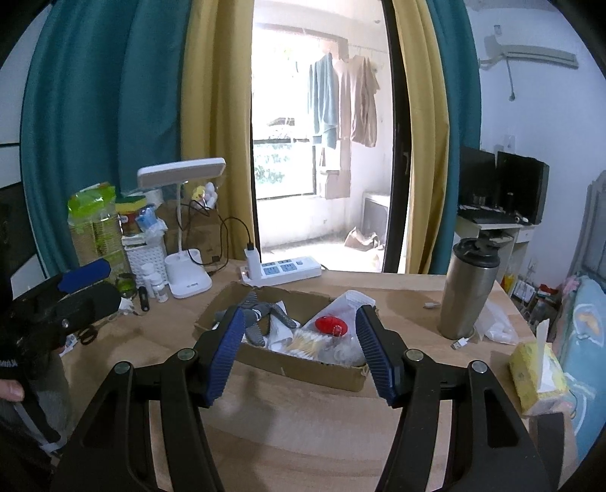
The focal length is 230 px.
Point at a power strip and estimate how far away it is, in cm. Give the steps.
Location: (297, 268)
Endpoints: (242, 279), (320, 265)
Size in the image = √((320 − 242)² + (279 − 265)²) = 79 px
Real size ≈ 18.6 cm
Distance = focal length × real size ÷ size in the image = 230 × 18.6 ÷ 79 = 54.2 cm
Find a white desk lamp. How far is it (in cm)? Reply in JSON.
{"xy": [188, 277], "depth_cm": 50.7}
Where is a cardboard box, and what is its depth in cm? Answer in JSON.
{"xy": [303, 306], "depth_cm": 38.0}
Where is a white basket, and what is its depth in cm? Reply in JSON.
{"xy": [150, 253], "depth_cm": 47.0}
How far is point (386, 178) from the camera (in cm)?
248.1
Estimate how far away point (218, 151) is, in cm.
62.3
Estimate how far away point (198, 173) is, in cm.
35.4
